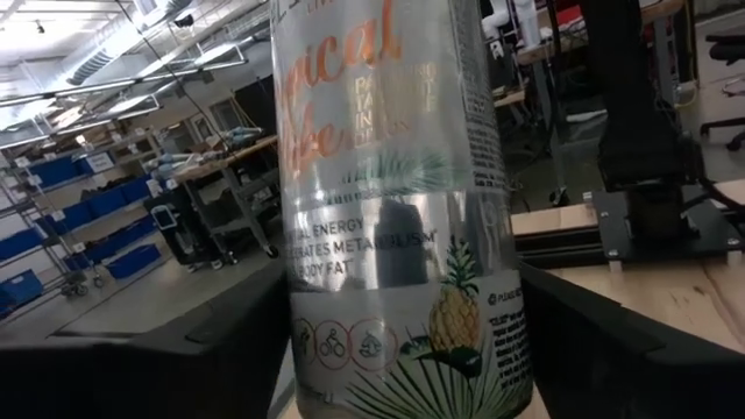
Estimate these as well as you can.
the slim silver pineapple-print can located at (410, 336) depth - 7.4cm
